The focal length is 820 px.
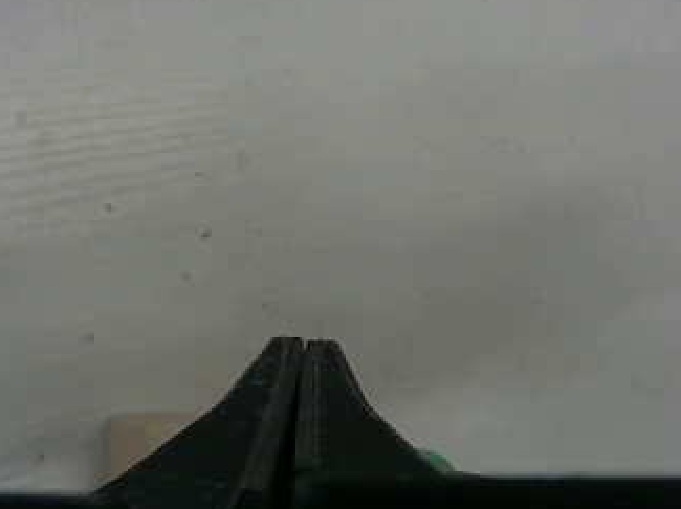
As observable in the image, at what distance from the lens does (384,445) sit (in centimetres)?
9.3

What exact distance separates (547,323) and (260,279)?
14.2cm

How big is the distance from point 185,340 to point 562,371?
0.584ft

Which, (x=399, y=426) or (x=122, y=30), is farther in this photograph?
(x=399, y=426)

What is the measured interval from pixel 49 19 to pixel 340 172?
0.111m

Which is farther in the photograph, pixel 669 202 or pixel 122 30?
pixel 669 202

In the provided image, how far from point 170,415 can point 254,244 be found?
0.063 meters

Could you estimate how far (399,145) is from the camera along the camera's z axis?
1.034 ft

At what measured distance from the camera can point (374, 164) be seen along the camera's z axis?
0.307 metres

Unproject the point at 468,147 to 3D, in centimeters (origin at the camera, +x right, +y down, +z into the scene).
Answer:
(5.2, -4.4, 33.6)

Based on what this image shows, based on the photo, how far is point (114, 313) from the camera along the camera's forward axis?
24.5cm

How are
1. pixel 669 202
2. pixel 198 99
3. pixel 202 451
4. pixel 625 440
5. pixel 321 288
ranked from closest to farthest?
1. pixel 202 451
2. pixel 198 99
3. pixel 321 288
4. pixel 625 440
5. pixel 669 202

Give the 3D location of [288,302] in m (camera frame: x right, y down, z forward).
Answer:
(-0.018, 0.017, 0.281)

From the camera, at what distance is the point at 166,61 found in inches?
10.35

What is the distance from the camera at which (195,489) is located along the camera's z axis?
0.080 m

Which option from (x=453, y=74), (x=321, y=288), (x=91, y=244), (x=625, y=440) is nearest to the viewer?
(x=91, y=244)

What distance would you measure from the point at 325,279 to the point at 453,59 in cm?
11.3

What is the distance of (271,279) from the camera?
0.911 feet

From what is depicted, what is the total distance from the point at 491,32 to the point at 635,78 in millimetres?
101

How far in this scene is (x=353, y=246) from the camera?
11.75 inches

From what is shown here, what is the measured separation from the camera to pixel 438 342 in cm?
31.8

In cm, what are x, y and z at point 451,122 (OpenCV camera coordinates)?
(4.5, -5.4, 33.2)

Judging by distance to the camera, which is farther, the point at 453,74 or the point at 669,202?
the point at 669,202
